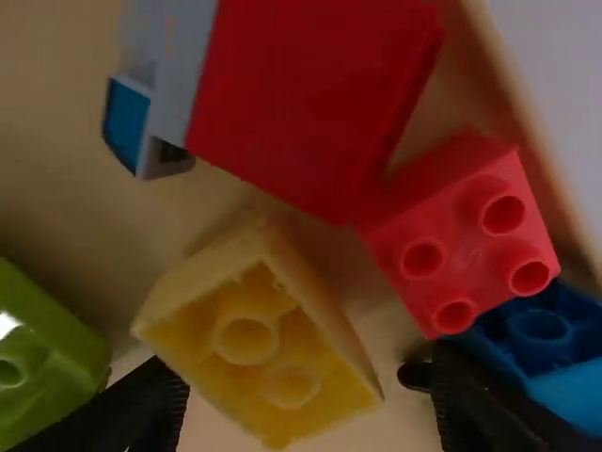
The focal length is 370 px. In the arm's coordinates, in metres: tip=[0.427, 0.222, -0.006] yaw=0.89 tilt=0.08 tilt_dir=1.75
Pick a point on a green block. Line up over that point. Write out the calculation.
Green block: pixel (38, 357)
Going straight down, the gripper lands at: (310, 362)
Offset right in the image ≈ -0.061 m
Offset up in the image ≈ 0.011 m
Image right, in the arm's axes = (cos(yaw), sin(yaw)) = (cos(0.89), sin(0.89)) = (0.629, 0.777)
Image up, in the arm's axes = (-sin(yaw), cos(yaw)) = (-0.777, 0.629)
Move = offset right * image right + offset up * image up = -0.061 * (0.629, 0.777) + 0.011 * (-0.777, 0.629) = (-0.047, -0.040) m
Goal = tip + move = (0.427, 0.222) + (-0.047, -0.040) = (0.380, 0.182) m
Length of the move = sqrt((-0.047)^2 + (-0.040)^2) = 0.062 m
Already lined up (within 0.02 m)? 0.062 >= 0.02, so no
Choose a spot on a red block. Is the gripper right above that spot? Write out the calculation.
Red block: pixel (461, 235)
Going straight down, the gripper lands at: (310, 362)
Offset right in the image ≈ 0.030 m
Offset up in the image ≈ 0.040 m
Image right, in the arm's axes = (cos(yaw), sin(yaw)) = (cos(0.89), sin(0.89)) = (0.629, 0.777)
Image up, in the arm's axes = (-sin(yaw), cos(yaw)) = (-0.777, 0.629)
Move = offset right * image right + offset up * image up = 0.030 * (0.629, 0.777) + 0.040 * (-0.777, 0.629) = (-0.012, 0.048) m
Goal = tip + move = (0.427, 0.222) + (-0.012, 0.048) = (0.415, 0.270) m
Length of the move = sqrt((-0.012)^2 + 0.048^2) = 0.049 m
Lined up (within 0.02 m)? 0.049 >= 0.02, so no
